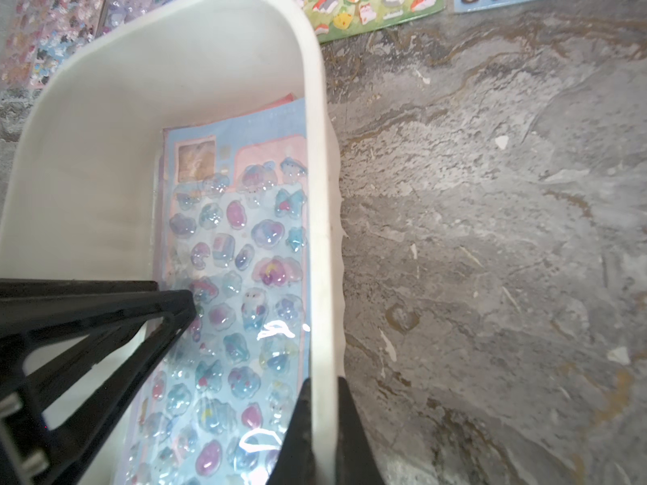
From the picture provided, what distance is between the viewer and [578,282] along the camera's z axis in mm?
105

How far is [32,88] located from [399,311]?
0.43m

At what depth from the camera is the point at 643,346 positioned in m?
0.10

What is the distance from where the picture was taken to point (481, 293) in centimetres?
11.6

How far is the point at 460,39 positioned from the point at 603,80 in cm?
6.3

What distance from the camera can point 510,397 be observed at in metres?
0.11

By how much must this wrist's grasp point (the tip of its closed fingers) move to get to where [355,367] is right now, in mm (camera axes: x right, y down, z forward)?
(13, 6, 34)

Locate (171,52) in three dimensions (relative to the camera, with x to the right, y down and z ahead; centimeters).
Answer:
(-7.2, -8.4, 12.8)

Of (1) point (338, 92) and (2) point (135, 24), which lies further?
(1) point (338, 92)

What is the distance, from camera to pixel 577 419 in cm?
9.9

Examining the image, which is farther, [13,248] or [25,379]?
[13,248]

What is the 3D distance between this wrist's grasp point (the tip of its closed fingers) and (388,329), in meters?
0.04

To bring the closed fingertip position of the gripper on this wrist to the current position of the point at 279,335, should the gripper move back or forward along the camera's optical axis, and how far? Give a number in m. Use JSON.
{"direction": "forward", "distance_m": 0.030}

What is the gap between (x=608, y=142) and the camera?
10.8 cm

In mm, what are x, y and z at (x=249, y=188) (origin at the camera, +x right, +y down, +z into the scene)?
(-37, -25, 137)

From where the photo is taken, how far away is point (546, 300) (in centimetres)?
10.8

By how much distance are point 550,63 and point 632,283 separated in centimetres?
9.2

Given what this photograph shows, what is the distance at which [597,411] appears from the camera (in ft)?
0.32

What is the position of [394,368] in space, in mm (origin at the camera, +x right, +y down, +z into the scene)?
(32, 53, 123)

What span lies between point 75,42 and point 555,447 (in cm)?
45.8

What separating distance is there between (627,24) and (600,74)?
2.2cm

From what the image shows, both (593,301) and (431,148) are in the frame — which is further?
(431,148)

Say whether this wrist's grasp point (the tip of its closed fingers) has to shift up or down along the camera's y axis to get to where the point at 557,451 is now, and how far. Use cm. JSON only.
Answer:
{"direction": "down", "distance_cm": 2.2}

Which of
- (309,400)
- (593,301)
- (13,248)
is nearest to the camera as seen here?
(309,400)

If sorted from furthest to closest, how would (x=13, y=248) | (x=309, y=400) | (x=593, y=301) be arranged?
(x=13, y=248) → (x=593, y=301) → (x=309, y=400)

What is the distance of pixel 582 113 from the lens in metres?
0.11
